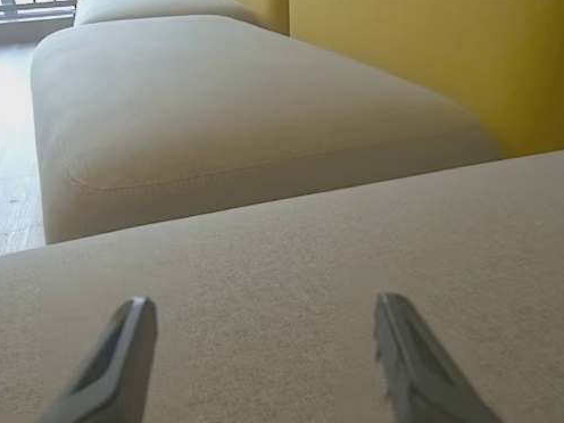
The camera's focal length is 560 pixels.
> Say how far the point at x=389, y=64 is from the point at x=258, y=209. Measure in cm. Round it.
around 74 centimetres
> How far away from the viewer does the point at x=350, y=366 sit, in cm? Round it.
around 26 centimetres
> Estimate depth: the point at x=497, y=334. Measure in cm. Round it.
around 27 centimetres
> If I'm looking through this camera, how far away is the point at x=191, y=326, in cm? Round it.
around 29 centimetres
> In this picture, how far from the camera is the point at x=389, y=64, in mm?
around 1063 millimetres
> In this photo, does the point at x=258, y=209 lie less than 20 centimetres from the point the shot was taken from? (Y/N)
N
